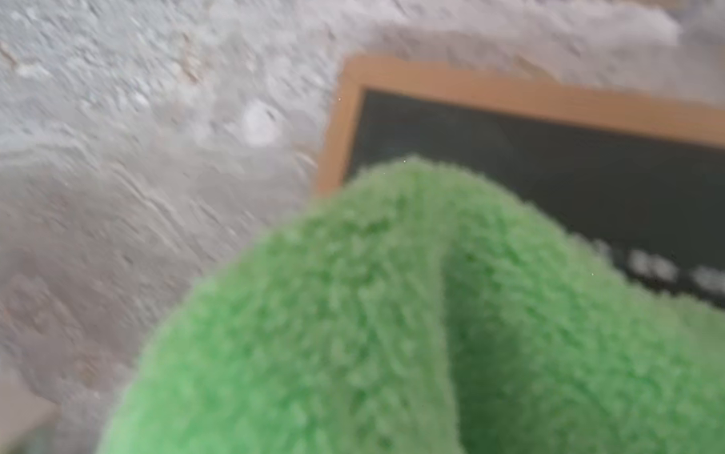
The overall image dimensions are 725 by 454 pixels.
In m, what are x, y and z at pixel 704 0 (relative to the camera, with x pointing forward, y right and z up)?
(0.105, 0.061, 0.037)

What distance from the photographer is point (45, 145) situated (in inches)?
6.36

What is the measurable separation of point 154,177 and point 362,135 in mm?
62

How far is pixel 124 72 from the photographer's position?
152 millimetres

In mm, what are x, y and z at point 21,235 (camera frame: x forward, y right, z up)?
(163, -106, -3)

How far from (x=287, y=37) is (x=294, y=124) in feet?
0.07

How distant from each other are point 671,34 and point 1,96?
0.18 meters

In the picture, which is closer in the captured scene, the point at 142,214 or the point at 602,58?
the point at 602,58

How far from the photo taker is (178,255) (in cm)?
14.2

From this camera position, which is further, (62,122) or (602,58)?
(62,122)

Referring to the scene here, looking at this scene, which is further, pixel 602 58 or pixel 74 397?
pixel 74 397

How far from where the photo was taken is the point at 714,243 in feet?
0.32

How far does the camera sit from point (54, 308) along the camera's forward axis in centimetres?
15.6

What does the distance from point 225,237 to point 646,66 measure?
9.8cm

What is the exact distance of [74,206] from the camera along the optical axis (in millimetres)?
156

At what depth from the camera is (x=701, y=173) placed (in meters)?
0.10

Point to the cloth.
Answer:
[489, 439]

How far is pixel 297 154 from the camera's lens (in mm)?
131
